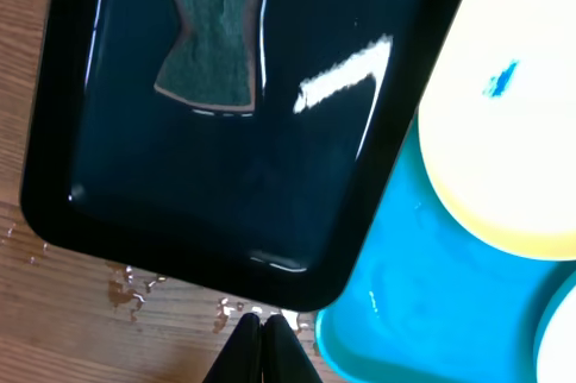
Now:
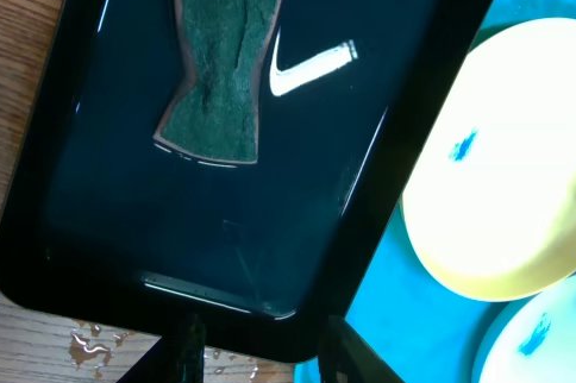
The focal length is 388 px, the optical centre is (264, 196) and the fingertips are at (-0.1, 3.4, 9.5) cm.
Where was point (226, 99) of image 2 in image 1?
[214, 44]
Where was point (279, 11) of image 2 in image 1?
out of view
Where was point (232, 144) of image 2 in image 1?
[225, 89]
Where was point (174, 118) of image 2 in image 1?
[167, 67]
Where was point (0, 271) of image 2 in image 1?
[32, 217]
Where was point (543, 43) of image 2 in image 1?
out of view
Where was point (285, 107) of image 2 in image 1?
[284, 51]
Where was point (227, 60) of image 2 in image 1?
[211, 3]
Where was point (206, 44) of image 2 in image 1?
out of view
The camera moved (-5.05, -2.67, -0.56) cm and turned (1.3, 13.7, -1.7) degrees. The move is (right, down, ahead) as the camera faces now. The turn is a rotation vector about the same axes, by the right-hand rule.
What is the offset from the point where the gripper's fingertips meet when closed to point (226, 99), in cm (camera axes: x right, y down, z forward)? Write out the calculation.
In image 1: (214, 44)
Lens distortion: small
With the camera's turn undone = (214, 44) rotated by (-1.3, -13.7, 1.7) degrees = (120, 42)
Disparity in x = 120 - 226 = -106 px
Pixels from centre = 120 - 264 = -144 px
Depth = (focal length · move right - pixels from centre · move ahead) / disparity = (388 · (-5.05) - (-144) · (-0.56)) / (-106) = (-1959.4 - 80.64) / (-106) = -2040.04 / (-106) = 19.2 cm
Right of the camera = (x - centre x) · depth / focal length = (226 - 264) · 19.2 / 388 = -1.9 cm
Down from the camera = (y - centre y) · depth / focal length = (99 - 196) · 19.2 / 388 = -4.8 cm
Offset = (right, down, depth) - fingertips = (-1.9, -4.8, 19.2) - (-0.1, 3.4, 9.5) = (-1.8, -8.2, 9.7) cm
Is that point where the fingertips would close? no
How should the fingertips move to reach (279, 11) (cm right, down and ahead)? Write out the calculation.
In image 1: out of view, so can't triangulate
Depth by eye ≈ 19.1 cm
Right of the camera = (x - centre x) · depth / focal length = (279 - 264) · 19.1 / 388 = 0.7 cm
Down from the camera = (y - centre y) · depth / focal length = (11 - 196) · 19.1 / 388 = -9.1 cm
Offset = (right, down, depth) - fingertips = (0.7, -9.1, 19.1) - (-0.1, 3.4, 9.5) = (0.8, -12.5, 9.6) cm
Is that point where the fingertips would close? no
